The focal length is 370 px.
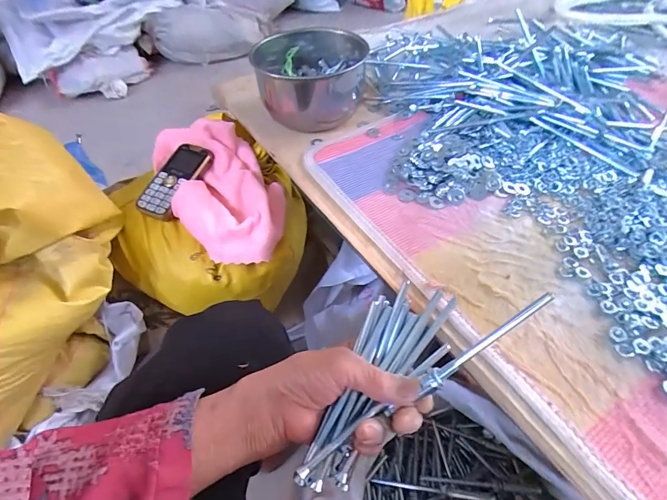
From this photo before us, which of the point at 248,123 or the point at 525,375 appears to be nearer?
the point at 525,375

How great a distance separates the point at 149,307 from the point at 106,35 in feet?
4.276

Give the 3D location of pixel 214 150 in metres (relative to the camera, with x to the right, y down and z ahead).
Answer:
(-0.175, -0.146, 0.545)

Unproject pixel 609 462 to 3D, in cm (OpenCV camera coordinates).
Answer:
(19.6, 15.1, 26.4)

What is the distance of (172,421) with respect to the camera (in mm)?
285

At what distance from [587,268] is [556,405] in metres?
0.155

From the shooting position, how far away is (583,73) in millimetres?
602

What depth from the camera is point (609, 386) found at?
29.9cm

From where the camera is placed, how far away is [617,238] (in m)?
0.391

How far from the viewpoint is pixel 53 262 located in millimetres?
446

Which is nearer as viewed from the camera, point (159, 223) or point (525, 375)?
point (525, 375)

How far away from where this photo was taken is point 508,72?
21.91 inches

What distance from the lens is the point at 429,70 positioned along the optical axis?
63.9 centimetres

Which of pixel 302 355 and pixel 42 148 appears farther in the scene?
pixel 42 148

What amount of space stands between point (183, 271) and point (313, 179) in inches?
8.55

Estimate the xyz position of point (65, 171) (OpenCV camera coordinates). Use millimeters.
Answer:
(-336, -99, 466)

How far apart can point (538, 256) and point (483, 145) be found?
0.597 ft

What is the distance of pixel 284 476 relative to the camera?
2.264ft

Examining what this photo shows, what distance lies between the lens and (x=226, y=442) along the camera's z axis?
0.279 meters

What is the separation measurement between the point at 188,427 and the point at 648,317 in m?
0.403

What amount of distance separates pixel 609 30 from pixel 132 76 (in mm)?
1637

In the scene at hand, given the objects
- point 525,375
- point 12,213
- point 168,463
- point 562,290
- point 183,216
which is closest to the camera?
point 168,463

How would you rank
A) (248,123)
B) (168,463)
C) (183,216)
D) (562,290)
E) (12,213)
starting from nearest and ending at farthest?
1. (168,463)
2. (562,290)
3. (12,213)
4. (183,216)
5. (248,123)
